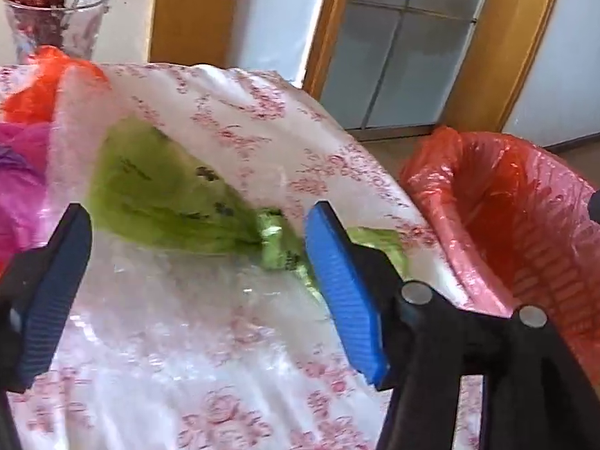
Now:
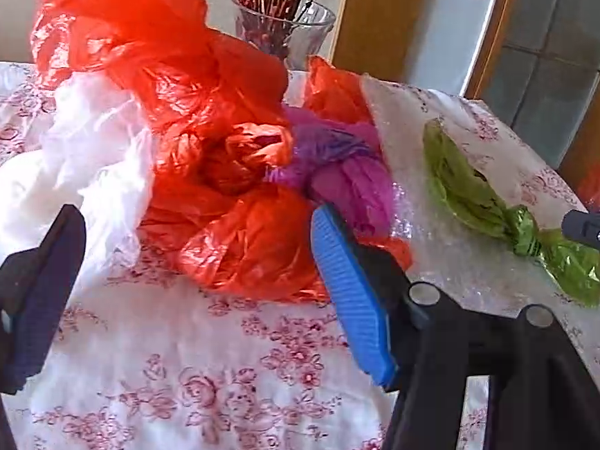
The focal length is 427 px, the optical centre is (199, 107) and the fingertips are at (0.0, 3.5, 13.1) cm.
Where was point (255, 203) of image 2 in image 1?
out of view
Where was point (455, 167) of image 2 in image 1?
[154, 169]
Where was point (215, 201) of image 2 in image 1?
out of view
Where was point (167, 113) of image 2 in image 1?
out of view
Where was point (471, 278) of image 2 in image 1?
[168, 310]
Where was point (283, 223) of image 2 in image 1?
out of view
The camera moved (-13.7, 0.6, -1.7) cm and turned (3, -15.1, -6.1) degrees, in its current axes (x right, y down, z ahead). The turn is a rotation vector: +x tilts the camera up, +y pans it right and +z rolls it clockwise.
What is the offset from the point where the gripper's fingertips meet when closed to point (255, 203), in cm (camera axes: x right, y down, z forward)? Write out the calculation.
In image 1: out of view, so can't triangulate
Depth by eye ≈ 19.2 cm
Right of the camera = (x - centre x) · depth / focal length = (255 - 199) · 19.2 / 427 = 2.5 cm
Down from the camera = (y - centre y) · depth / focal length = (203 - 107) · 19.2 / 427 = 4.3 cm
From the fingertips = (right, down, depth) - fingertips = (2.5, 4.3, 19.2) - (0.0, 3.5, 13.1) = (2.5, 0.8, 6.1) cm
If I closed now, would that point be between the fingertips? no
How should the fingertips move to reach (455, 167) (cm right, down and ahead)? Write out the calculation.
In image 1: (154, 169)
Lens distortion: too large to triangulate
Depth by eye ≈ 24.3 cm
Right of the camera ≈ 16.9 cm
Down from the camera ≈ 3.9 cm
From the fingertips = (right, down, depth) - fingertips = (16.9, 3.9, 24.3) - (0.0, 3.5, 13.1) = (16.9, 0.4, 11.2) cm
If I closed now, would that point be between the fingertips? no
